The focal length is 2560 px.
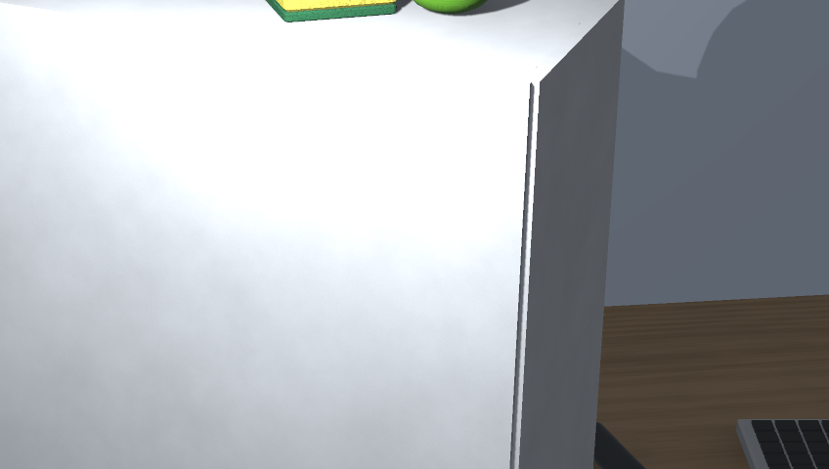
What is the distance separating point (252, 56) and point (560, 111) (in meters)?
0.178

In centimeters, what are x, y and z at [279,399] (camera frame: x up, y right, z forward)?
(-9.9, -8.1, 153.2)

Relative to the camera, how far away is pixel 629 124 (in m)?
2.429

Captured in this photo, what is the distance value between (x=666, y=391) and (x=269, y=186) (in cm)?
73.0

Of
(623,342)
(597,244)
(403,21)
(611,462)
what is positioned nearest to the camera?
(403,21)

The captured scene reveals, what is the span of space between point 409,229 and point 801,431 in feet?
2.229

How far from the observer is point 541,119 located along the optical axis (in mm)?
1416

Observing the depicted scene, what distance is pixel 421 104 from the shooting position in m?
1.427

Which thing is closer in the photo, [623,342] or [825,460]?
[825,460]

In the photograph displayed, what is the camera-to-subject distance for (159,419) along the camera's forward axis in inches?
61.74

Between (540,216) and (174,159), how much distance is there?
0.219m

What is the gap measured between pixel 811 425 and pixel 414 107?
28.63 inches

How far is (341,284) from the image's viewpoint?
4.881 feet

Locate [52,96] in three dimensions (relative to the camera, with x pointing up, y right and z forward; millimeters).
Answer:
(82, -214, 1509)

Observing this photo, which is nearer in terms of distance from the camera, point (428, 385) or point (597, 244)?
point (428, 385)

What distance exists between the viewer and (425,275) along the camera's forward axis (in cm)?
146.6

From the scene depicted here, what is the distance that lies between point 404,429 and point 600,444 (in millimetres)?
507

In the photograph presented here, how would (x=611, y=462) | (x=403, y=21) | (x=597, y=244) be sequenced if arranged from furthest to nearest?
(x=611, y=462), (x=597, y=244), (x=403, y=21)

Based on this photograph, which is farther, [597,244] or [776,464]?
[776,464]

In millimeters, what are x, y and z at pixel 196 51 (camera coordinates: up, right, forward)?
(105, -125, 1464)

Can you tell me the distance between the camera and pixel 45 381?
1.588 metres

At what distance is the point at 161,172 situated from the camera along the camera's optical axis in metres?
1.502

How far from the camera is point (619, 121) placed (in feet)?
7.960
